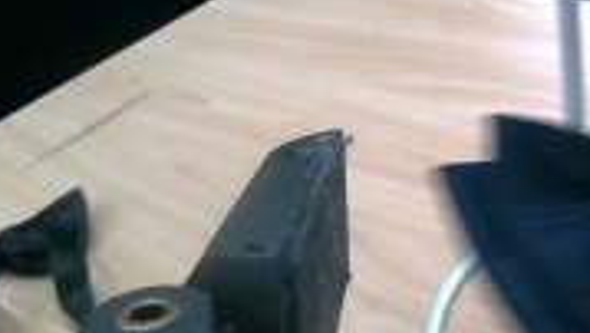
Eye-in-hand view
Let me know the depth of pixel (258, 77). I need it in inches. Tell me briefly. The estimated depth of pixel (258, 77) from the camera is 18.4 inches.
Tell me the distance between pixel (519, 37) and pixel (258, 77). I need it in inches. Tell me briefly. Pixel (519, 37) and pixel (258, 77) sit about 6.5 inches from each other.
In terms of depth, which comes first from the camera: pixel (173, 304) or pixel (357, 8)? Tell me briefly. Of pixel (173, 304) and pixel (357, 8), the shallower in depth is pixel (173, 304).
